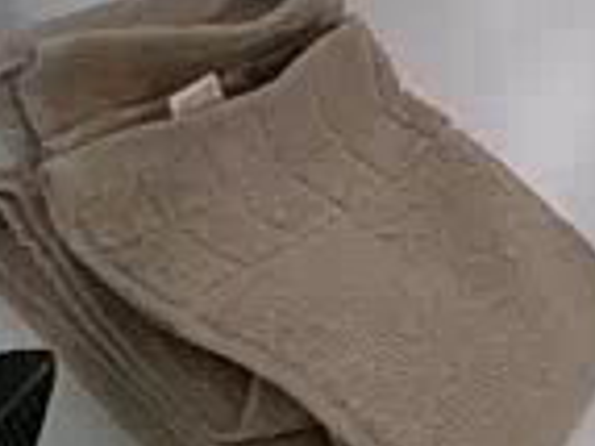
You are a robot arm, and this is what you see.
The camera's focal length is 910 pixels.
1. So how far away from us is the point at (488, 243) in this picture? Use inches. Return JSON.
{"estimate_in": 13.6}
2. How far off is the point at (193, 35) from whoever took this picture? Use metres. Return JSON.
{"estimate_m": 0.328}
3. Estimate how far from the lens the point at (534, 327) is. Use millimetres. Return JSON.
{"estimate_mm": 326}
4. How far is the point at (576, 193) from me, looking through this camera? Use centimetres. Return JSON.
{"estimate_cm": 46.7}
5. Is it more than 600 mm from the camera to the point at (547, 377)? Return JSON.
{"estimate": false}
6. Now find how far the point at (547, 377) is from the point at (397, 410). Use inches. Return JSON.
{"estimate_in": 2.8}
